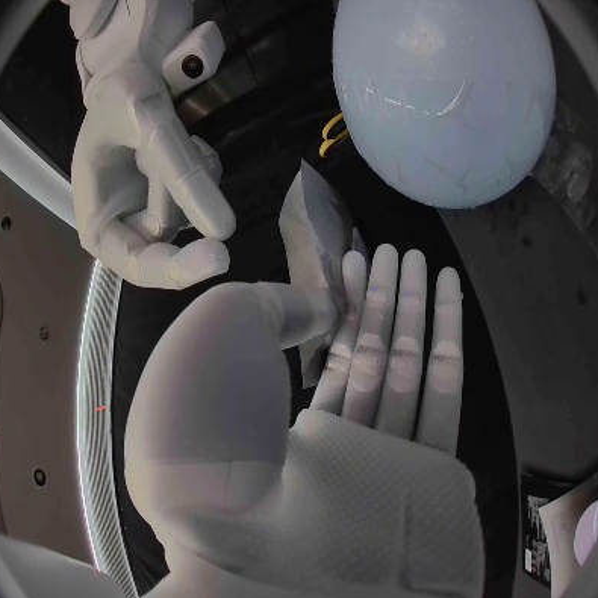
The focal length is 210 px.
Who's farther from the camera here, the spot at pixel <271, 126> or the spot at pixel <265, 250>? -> spot at pixel <271, 126>
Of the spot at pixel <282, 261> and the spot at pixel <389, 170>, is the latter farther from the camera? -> No
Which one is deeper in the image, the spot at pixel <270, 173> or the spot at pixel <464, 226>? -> spot at pixel <270, 173>
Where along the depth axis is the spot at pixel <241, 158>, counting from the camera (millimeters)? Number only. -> 982
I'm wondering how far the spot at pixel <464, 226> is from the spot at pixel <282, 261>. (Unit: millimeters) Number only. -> 591
